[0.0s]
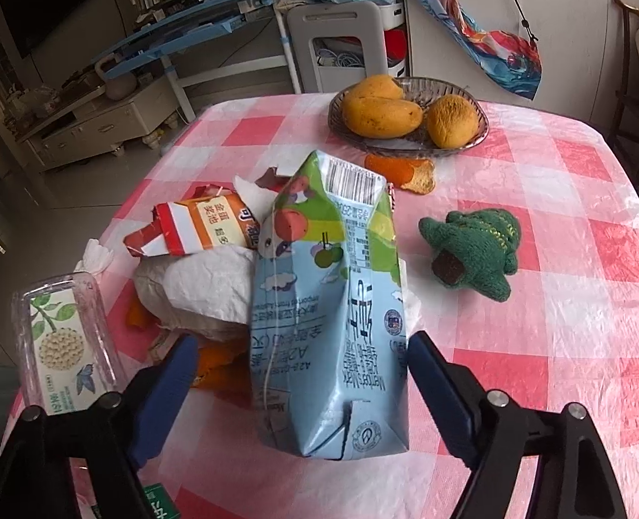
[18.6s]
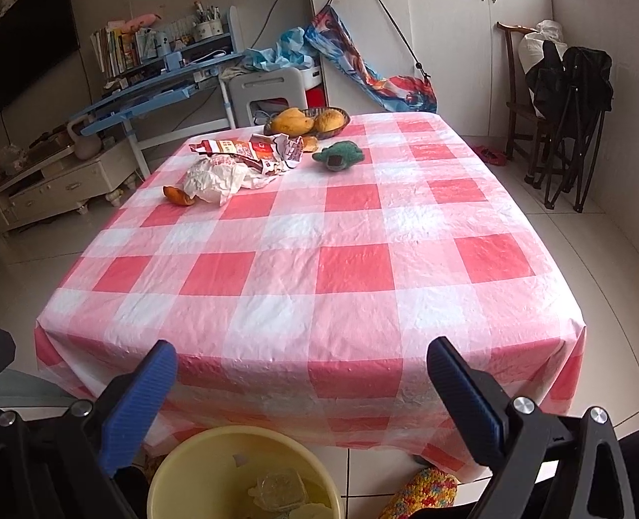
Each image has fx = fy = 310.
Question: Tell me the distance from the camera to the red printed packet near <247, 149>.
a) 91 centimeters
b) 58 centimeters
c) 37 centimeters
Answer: c) 37 centimeters

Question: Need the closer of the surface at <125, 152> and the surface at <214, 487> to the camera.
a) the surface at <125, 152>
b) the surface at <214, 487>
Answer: b) the surface at <214, 487>

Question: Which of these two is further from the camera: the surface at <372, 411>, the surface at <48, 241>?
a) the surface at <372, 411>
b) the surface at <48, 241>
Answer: b) the surface at <48, 241>

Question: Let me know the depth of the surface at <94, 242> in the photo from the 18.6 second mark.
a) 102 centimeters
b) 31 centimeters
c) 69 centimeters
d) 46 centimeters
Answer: b) 31 centimeters

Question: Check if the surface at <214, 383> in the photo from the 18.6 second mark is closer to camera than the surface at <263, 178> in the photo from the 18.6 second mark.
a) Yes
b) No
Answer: a) Yes

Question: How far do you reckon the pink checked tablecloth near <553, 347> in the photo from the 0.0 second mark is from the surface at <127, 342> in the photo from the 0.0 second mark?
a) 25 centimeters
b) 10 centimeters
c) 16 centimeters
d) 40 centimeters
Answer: a) 25 centimeters

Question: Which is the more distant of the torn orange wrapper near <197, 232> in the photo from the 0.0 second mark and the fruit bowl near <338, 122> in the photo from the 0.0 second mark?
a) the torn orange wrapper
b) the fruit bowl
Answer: b) the fruit bowl

